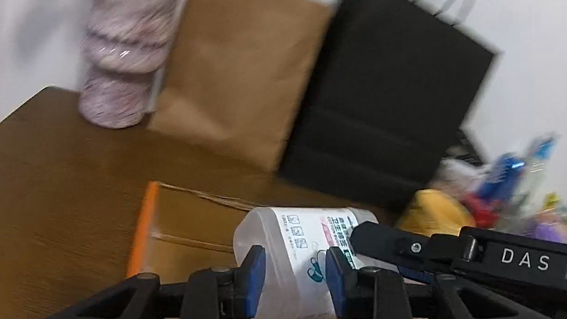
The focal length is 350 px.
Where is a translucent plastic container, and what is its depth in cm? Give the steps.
Location: (295, 237)
Opposite edges: (299, 208), (330, 318)
Size in the image = √((330 - 299)² + (318 - 208)²) = 114 px
Real size ≈ 5.6 cm
Distance from the camera = focal length · real size / size in the image = 350 · 5.6 / 114 = 17.2 cm
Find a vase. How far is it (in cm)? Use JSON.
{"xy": [126, 44], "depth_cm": 38.1}
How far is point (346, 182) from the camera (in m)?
0.549
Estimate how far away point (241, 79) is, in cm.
48.5
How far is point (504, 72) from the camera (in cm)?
61.2
